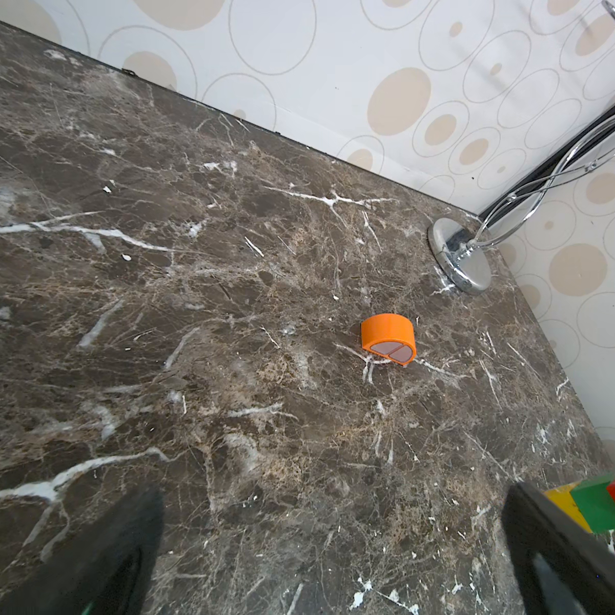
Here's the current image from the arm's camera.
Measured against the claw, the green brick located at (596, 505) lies right.
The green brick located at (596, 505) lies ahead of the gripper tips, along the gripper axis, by 11.9 cm.
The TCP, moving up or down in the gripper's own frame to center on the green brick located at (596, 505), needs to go 17.3 cm down.
